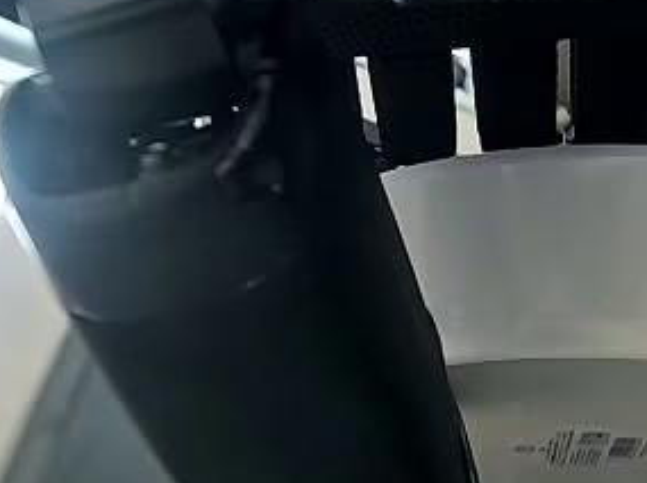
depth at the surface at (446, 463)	7.7 cm
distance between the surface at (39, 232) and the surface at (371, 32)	4.3 cm
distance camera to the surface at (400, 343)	6.9 cm
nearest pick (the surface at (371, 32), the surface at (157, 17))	the surface at (157, 17)
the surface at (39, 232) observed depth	6.3 cm
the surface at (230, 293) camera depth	6.1 cm
